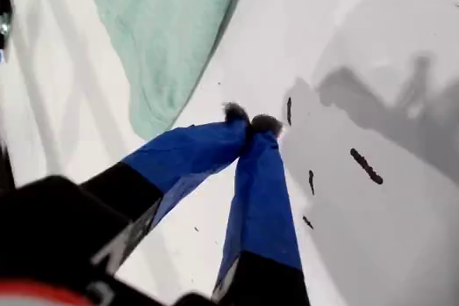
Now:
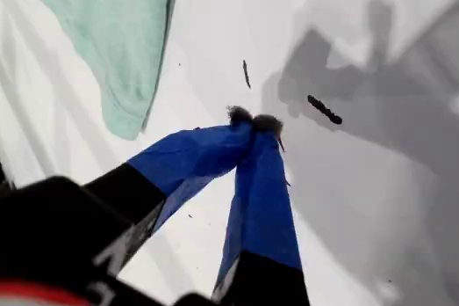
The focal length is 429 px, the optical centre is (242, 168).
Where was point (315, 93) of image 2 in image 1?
[360, 151]
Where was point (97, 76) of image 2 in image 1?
[129, 72]
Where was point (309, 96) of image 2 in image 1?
[352, 149]
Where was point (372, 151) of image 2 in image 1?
[408, 220]
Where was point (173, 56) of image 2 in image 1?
[215, 75]
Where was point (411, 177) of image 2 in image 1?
[443, 253]
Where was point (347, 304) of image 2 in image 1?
out of view
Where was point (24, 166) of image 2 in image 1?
[22, 134]
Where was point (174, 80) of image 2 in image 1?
[211, 98]
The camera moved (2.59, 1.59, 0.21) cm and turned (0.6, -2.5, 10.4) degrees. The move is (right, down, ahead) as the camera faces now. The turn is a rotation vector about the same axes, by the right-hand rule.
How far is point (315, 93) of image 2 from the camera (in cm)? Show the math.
In image 1: (360, 151)
Lens distortion: small
Without the rotation = (360, 151) rotated by (-0.6, 2.5, -10.4) degrees = (376, 132)
Parallax in x = 376 - 315 = 61 px
Pixels from centre = 376 - 242 = 134 px
Depth = (focal length × move right - pixels from centre × move ahead) / parallax = (429 × 2.59 - 134 × 0.21) / 61 = (1111.11 - 28.14) / 61 = 1082.97 / 61 = 17.8 cm
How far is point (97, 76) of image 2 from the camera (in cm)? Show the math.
In image 1: (129, 72)
Lens distortion: small
Without the rotation = (129, 72) rotated by (-0.6, 2.5, -10.4) degrees = (134, 98)
Parallax in x = 134 - 97 = 37 px
Pixels from centre = 134 - 242 = -108 px
Depth = (focal length × move right - pixels from centre × move ahead) / parallax = (429 × 2.59 - (-108) × 0.21) / 37 = (1111.11 - (-22.68)) / 37 = 1133.79 / 37 = 30.6 cm
